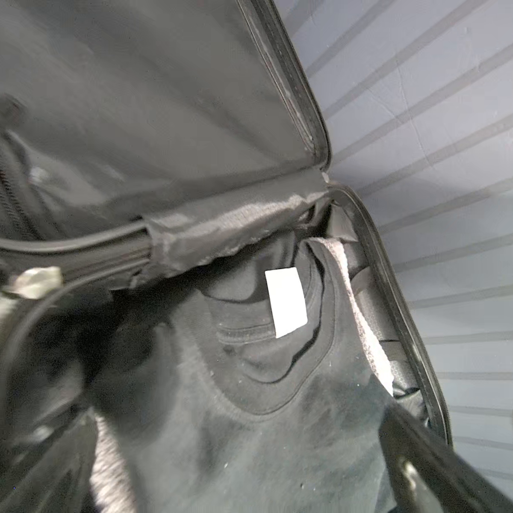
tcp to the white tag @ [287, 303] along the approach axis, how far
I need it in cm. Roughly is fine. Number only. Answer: 13
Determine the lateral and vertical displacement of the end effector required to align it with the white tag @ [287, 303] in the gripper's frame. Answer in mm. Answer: right 41 / down 44
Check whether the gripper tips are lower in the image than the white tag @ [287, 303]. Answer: yes
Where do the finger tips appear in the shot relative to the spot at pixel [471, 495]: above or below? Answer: above
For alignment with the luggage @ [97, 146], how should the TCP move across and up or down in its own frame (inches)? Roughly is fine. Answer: left 3 / up 3
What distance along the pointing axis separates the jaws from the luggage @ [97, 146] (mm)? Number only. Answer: 110
